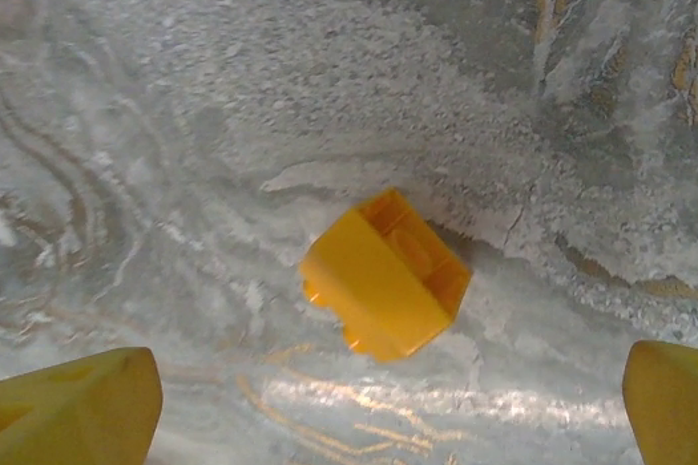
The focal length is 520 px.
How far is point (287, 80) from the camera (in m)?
0.142
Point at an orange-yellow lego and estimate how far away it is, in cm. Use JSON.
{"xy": [380, 267], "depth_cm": 10.7}
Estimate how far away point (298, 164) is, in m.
0.144
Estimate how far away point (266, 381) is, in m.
0.155
